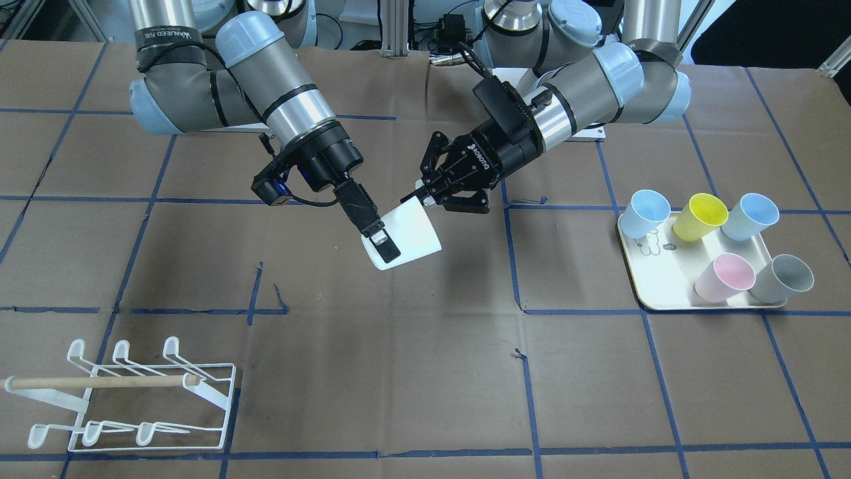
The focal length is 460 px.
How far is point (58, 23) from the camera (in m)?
2.401
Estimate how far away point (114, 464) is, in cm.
70.7
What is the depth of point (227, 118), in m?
0.631
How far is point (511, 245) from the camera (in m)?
0.938
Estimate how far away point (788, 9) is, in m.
2.003
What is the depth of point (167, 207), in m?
0.942
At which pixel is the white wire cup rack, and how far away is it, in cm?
(100, 399), 74.9 cm
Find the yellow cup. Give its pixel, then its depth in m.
(702, 214), 0.940 m
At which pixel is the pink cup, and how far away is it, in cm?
(729, 274), 88.1 cm
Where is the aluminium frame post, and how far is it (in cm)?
(395, 14), 109.4 cm
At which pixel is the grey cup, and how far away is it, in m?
(785, 275), 0.883 m
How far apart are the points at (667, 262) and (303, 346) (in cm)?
72.4
